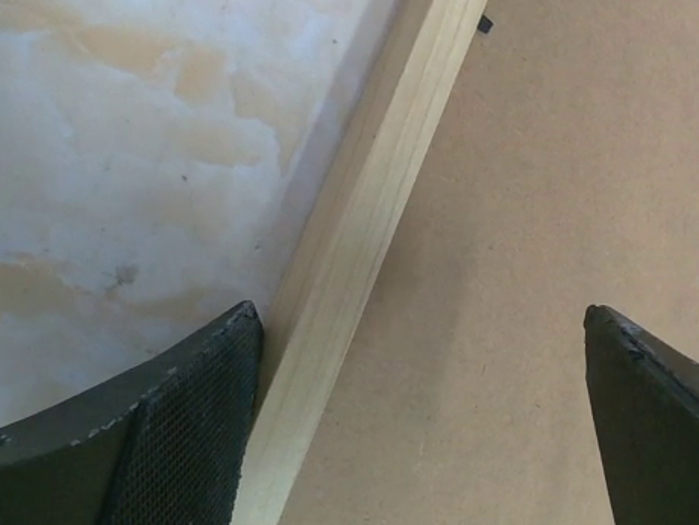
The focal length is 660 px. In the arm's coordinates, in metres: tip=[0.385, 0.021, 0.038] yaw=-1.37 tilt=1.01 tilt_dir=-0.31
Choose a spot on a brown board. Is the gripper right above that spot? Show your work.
Brown board: pixel (625, 185)
Spot straight below the gripper: (367, 311)
Error right in the image ≈ 0.109 m
Error up in the image ≈ 0.035 m
Image right, in the arm's axes = (cos(yaw), sin(yaw)) = (cos(-1.37), sin(-1.37)) = (0.199, -0.980)
Image up, in the arm's axes = (-sin(yaw), cos(yaw)) = (0.980, 0.199)
Move = error right · image right + error up · image up = 0.109 · (0.199, -0.980) + 0.035 · (0.980, 0.199) = (0.056, -0.100) m
Target = tip + move = (0.385, 0.021) + (0.056, -0.100) = (0.441, -0.079) m
Length of the move = √(0.056² + (-0.100)²) = 0.115 m
Lined up (within 0.02 m)? 0.115 ≥ 0.02, so no
